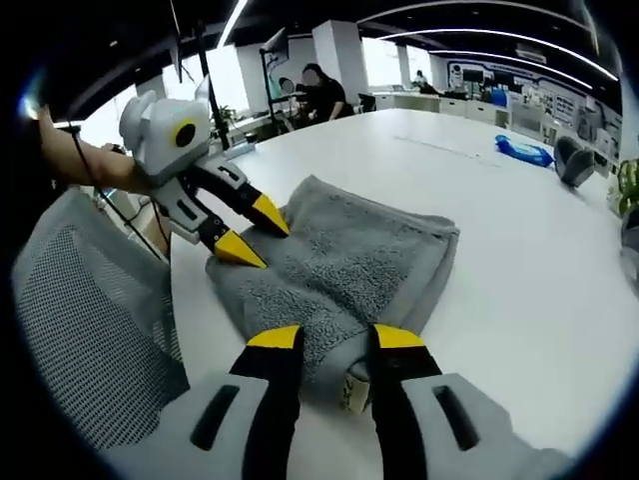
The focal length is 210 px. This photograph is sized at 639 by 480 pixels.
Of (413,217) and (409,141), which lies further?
(409,141)

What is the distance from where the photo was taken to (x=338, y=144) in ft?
1.673

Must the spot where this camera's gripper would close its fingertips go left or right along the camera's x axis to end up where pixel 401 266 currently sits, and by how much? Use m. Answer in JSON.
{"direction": "right", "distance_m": 0.037}

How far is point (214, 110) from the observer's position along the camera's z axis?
0.750 meters

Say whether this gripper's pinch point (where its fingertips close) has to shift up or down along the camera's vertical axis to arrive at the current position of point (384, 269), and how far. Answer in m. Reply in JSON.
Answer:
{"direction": "up", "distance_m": 0.031}

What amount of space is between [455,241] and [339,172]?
9.98 inches

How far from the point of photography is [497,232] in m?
0.186

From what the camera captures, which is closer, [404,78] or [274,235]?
[274,235]

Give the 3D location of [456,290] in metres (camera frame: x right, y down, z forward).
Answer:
(0.104, 0.048, 0.148)

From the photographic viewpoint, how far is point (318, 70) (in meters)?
1.757

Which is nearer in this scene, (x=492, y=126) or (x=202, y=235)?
(x=202, y=235)

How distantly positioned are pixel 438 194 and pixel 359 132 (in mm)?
421

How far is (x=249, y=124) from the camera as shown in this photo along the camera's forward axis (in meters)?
1.909

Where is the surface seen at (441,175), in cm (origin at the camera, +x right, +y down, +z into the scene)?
(18.2, -9.4, 30.5)

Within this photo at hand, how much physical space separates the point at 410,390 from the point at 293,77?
516.8 centimetres

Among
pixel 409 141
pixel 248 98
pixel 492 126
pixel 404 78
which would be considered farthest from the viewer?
pixel 404 78

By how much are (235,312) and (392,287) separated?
0.125 m

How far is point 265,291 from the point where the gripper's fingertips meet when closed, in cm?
6.5

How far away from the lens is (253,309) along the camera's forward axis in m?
0.140

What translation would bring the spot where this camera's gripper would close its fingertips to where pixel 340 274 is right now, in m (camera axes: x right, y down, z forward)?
(-0.005, -0.027, 0.013)

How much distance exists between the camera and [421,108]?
2629mm

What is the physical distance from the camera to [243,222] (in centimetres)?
28.2

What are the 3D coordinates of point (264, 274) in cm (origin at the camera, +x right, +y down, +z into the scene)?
(-5.4, 3.4, 16.3)

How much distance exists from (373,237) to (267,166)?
15.15 inches

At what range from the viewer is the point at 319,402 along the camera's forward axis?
98 millimetres

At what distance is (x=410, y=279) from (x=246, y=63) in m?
5.193

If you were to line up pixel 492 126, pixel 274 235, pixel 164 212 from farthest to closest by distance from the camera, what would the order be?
pixel 492 126
pixel 274 235
pixel 164 212
